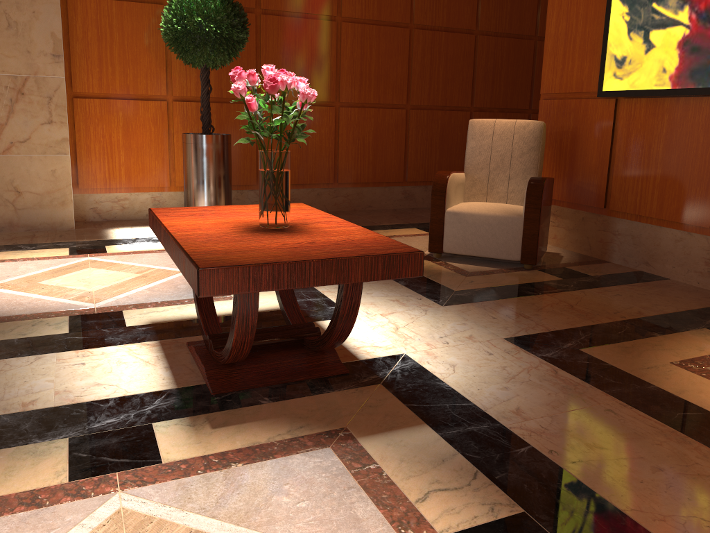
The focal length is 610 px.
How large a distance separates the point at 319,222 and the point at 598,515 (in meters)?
1.42

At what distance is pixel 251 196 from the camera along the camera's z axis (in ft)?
19.4

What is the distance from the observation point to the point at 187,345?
2.55 meters

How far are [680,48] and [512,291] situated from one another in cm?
175

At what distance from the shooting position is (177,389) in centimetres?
216

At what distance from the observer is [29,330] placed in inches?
106

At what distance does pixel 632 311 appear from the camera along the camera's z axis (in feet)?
10.5

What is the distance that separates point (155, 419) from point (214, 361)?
378 mm

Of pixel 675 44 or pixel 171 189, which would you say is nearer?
pixel 675 44

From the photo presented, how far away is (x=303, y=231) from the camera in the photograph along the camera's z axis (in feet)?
7.45

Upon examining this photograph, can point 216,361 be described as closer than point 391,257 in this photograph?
No

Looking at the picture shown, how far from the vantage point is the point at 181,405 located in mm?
2041

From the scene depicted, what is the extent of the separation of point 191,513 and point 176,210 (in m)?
1.47

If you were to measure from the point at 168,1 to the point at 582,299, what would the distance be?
147 inches

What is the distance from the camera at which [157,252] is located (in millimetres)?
4234

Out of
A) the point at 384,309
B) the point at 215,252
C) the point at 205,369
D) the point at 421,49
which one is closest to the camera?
the point at 215,252

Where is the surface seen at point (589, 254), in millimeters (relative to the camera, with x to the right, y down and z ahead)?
(1720, 91, 4502)

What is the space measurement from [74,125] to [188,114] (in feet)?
3.09

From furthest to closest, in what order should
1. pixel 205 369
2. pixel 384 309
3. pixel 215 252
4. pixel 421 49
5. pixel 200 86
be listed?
1. pixel 421 49
2. pixel 200 86
3. pixel 384 309
4. pixel 205 369
5. pixel 215 252

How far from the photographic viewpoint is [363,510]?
1522 mm

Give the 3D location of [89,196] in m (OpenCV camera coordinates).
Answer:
(-2.30, -0.40, 5.32)

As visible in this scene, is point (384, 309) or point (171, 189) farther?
point (171, 189)

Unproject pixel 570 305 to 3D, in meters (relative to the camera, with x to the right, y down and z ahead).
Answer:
(1.15, 0.34, 3.27)
